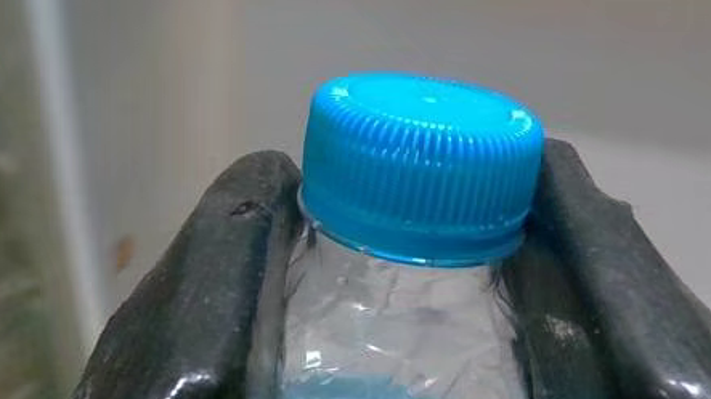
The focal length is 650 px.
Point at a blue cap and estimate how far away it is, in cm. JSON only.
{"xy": [424, 169], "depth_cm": 7.2}
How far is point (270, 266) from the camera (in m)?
0.07
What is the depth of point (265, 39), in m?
0.24
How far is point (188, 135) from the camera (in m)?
0.24
